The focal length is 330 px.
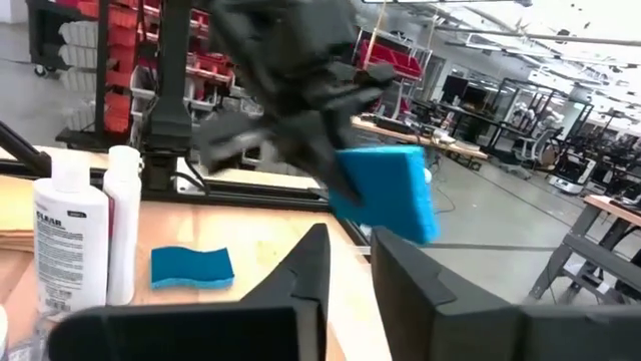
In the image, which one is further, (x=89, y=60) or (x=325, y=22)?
(x=89, y=60)

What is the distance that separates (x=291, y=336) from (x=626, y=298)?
304.8cm

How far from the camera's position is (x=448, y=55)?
17.186ft

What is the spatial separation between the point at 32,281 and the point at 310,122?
0.374 metres

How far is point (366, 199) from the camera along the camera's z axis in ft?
0.803

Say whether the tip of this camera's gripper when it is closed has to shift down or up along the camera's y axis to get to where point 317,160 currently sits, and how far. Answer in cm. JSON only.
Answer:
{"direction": "up", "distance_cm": 3.6}

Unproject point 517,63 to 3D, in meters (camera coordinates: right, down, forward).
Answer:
(3.091, -1.888, 5.081)

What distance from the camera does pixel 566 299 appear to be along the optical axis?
7.847ft

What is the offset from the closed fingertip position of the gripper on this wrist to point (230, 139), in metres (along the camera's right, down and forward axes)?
(-0.074, -0.049, 0.119)

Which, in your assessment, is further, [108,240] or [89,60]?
[89,60]

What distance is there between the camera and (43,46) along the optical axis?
10.820 feet

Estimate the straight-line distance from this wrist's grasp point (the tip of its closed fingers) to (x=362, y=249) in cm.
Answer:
53.1

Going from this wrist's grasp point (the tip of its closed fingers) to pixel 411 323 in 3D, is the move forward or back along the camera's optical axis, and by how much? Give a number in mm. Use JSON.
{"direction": "back", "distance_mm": 38}

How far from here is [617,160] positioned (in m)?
4.623

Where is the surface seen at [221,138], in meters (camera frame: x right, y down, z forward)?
(-0.068, -0.030, 0.220)

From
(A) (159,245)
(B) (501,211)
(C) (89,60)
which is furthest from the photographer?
(B) (501,211)

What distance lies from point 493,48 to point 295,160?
596.3cm

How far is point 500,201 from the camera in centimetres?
432.9

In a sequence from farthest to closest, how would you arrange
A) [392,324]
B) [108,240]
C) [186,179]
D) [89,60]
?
[89,60], [186,179], [108,240], [392,324]

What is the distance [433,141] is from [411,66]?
2698mm

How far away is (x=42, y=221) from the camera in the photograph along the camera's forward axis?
0.966 feet

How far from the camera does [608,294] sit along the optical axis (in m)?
2.234

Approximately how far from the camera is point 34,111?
2.654 m

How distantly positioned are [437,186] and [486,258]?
1602 mm

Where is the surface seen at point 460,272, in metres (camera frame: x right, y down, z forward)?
(1.017, 0.652, 2.372)

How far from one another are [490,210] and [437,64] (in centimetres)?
266.9

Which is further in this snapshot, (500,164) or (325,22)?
(500,164)
